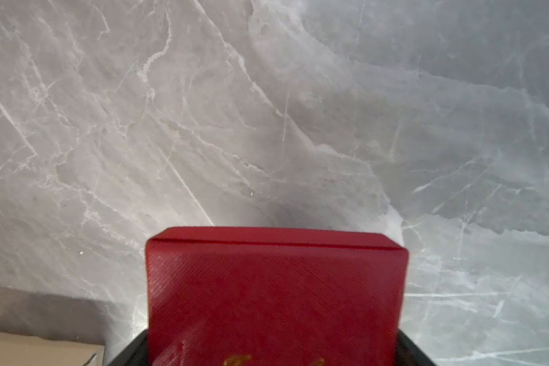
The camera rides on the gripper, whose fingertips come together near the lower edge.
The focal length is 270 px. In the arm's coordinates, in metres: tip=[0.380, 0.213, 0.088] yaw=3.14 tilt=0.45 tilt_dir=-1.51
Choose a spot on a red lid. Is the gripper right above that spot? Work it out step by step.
Red lid: at (275, 288)
Spot straight below the gripper: (272, 343)
Gap right in the image: about 0.001 m
Gap up in the image: about 0.022 m
Image right, in the arm's axes = (cos(yaw), sin(yaw)) = (cos(3.14), sin(3.14)) = (-1.000, 0.002)
Image up, in the arm's axes = (-sin(yaw), cos(yaw)) = (-0.002, -1.000)
Move = gap right * image right + gap up * image up = 0.001 * (-1.000, 0.002) + 0.022 * (-0.002, -1.000) = (-0.001, -0.022) m
Goal = tip + move = (0.380, 0.213) + (-0.001, -0.022) = (0.379, 0.191) m
Distance to move = sqrt((-0.001)^2 + (-0.022)^2) = 0.022 m
Lined up (within 0.02 m)? 0.022 >= 0.02, so no
